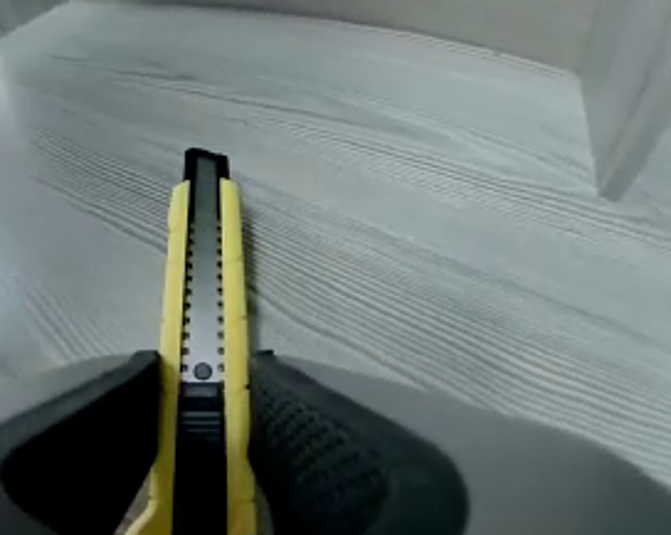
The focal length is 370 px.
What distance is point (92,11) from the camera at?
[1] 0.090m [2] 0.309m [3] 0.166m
[2]
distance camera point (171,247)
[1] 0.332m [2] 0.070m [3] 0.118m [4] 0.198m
[3]
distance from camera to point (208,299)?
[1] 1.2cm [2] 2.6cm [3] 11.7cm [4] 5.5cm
[3]
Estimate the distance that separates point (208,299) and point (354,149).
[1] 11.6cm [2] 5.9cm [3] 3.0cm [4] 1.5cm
[1]
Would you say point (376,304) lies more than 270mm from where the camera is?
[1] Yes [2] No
[2]
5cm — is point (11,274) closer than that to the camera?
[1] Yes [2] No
[2]
